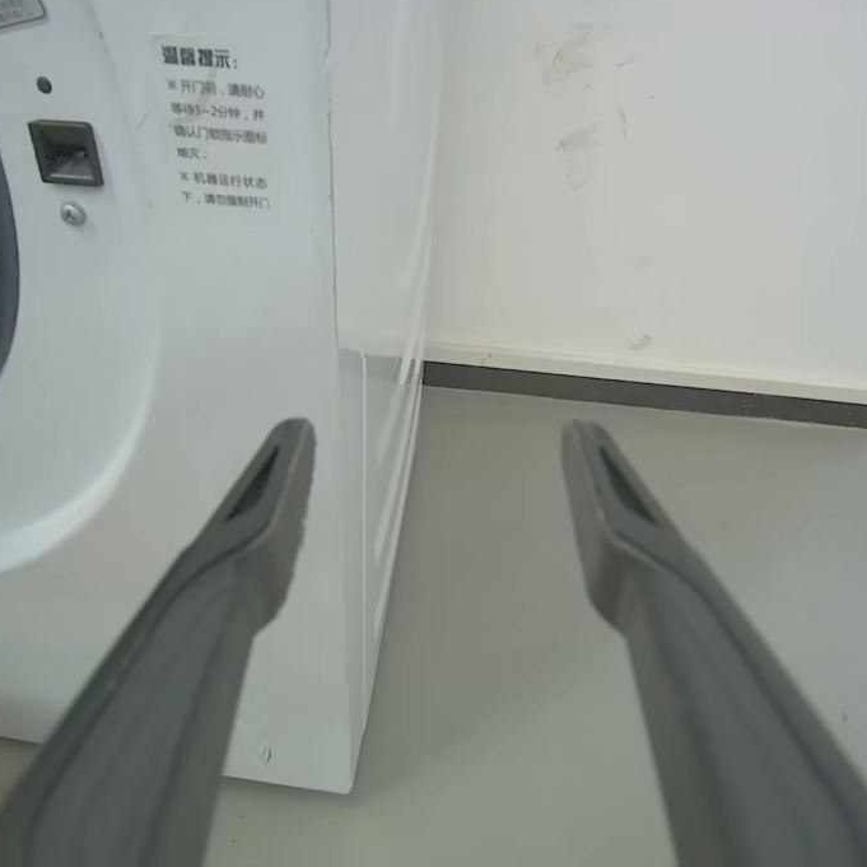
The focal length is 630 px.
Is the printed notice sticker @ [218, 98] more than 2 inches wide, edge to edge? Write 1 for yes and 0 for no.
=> 0
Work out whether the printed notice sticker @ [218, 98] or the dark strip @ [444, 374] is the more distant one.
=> The dark strip is further away.
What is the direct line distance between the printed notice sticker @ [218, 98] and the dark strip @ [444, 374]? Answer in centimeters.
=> Roughly 76 centimeters in a straight line.
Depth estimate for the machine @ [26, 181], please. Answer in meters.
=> Estimated at 0.23 meters.
